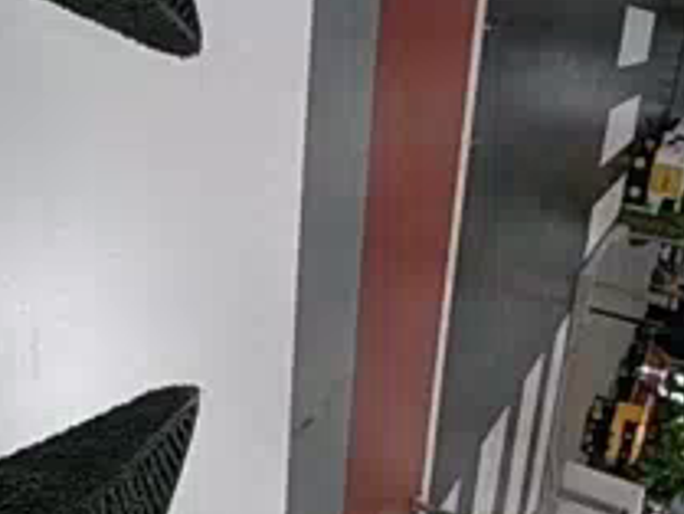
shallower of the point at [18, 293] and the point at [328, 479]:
the point at [18, 293]
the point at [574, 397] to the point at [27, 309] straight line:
7672 millimeters
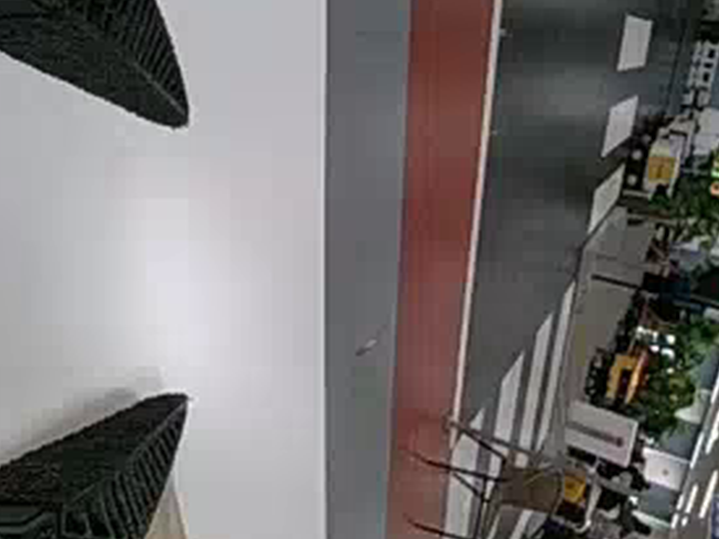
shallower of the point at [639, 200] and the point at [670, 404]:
the point at [639, 200]
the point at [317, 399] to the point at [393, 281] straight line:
1880 millimeters
